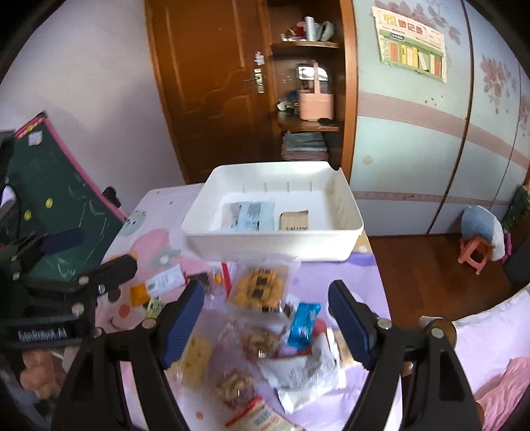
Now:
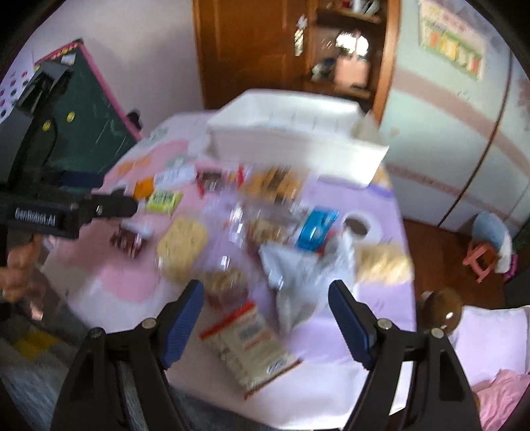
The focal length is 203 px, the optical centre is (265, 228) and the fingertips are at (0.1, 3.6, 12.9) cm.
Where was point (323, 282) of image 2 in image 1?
[312, 386]
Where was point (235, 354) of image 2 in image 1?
out of view
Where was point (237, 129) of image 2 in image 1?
[211, 234]
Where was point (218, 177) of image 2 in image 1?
[205, 277]
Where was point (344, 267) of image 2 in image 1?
[328, 370]
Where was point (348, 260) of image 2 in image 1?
[331, 361]
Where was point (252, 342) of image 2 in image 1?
[265, 425]
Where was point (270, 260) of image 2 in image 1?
[267, 372]
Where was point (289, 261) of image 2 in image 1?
[282, 374]
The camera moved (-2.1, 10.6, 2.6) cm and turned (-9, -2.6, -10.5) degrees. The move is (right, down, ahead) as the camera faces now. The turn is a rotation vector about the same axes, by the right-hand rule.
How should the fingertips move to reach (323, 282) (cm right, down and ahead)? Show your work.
Same point in image 1: (312, 386)
Lens distortion: too large to triangulate
Estimated depth ≈ 16.8 cm
Right of the camera ≈ 5.0 cm
Down from the camera ≈ 4.7 cm
From the fingertips = (right, down, depth) - fingertips = (5.0, 4.7, 16.8) - (0.1, 3.6, 12.9) = (4.9, 1.1, 3.9) cm
Between the fingers? no
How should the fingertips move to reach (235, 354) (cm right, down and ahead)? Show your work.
Same point in image 1: out of view, so can't triangulate
Estimated depth ≈ 16.8 cm
Right of the camera ≈ -2.9 cm
Down from the camera ≈ 12.2 cm
From the fingertips = (right, down, depth) - fingertips = (-2.9, 12.2, 16.8) - (0.1, 3.6, 12.9) = (-3.0, 8.6, 3.9) cm
Between the fingers? no
